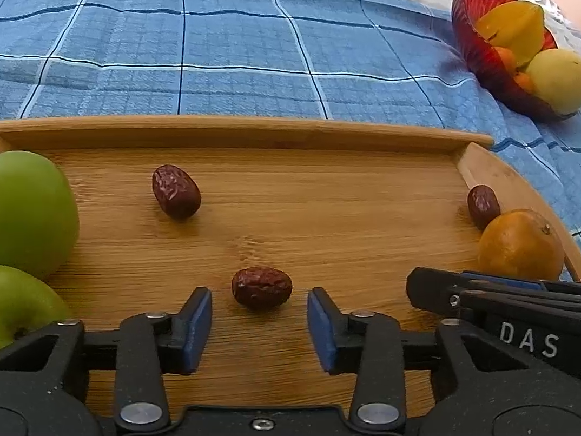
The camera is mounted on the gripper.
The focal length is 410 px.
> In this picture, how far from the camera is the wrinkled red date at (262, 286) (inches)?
About 6.7 inches
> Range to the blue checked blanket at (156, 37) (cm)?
About 32.6 centimeters
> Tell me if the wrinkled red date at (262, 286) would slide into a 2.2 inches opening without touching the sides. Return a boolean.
True
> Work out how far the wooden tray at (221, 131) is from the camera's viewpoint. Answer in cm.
About 23.4 centimeters
